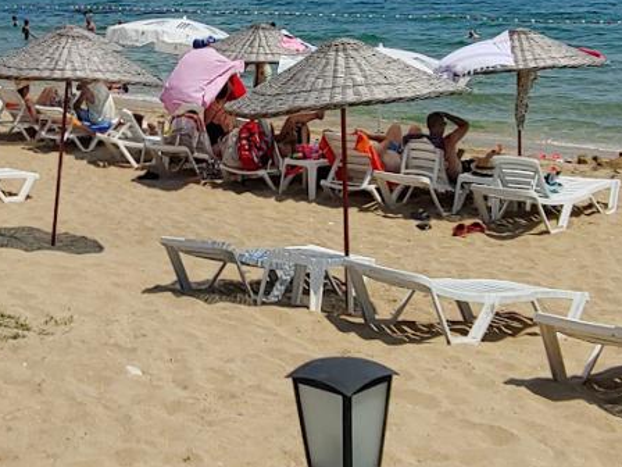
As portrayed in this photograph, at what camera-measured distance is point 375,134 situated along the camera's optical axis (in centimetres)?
1464

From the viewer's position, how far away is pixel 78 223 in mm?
10011

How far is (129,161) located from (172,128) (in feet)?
2.31

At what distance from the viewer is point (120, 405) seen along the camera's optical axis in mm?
5401

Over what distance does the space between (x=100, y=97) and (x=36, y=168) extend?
4.88 ft

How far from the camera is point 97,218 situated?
1029cm

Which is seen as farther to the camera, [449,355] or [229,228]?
[229,228]

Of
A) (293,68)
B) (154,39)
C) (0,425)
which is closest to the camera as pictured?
(0,425)

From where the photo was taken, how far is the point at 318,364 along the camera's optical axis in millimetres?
2622

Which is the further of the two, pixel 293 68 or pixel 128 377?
pixel 293 68

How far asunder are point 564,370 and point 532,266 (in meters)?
3.08

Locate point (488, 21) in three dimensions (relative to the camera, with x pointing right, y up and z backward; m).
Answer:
(7.05, 8.66, -47.13)

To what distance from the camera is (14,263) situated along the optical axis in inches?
316

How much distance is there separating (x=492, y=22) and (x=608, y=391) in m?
41.2

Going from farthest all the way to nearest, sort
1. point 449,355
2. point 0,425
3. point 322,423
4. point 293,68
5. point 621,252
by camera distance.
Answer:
point 621,252 > point 293,68 > point 449,355 > point 0,425 > point 322,423

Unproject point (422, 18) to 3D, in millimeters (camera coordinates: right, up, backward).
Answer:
(4718, 9266, -49356)

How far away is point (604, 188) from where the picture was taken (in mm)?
11432

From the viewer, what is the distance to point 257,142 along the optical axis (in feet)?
39.5

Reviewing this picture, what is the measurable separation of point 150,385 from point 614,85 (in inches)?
828

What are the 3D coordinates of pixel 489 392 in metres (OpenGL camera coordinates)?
(0.88, -0.80, -6.18)

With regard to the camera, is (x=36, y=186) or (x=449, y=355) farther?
(x=36, y=186)

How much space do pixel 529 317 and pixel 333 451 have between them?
537 centimetres

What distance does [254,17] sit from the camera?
52218mm
